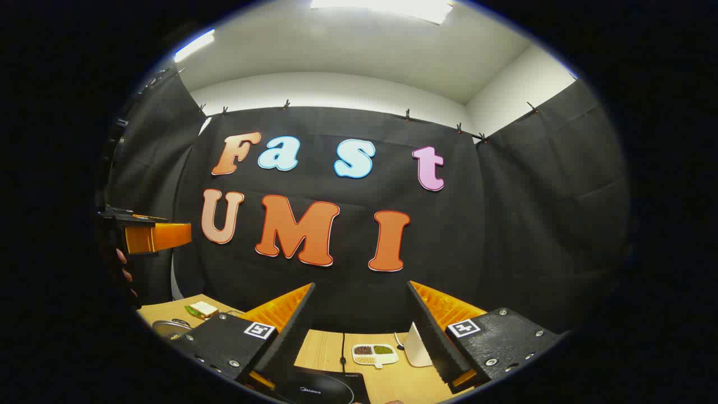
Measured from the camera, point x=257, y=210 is 68.6 centimeters away.
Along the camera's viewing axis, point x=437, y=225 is 73.6 centimeters out.
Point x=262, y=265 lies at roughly 65.7 centimeters from the camera.
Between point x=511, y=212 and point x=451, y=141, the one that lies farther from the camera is point x=451, y=141.
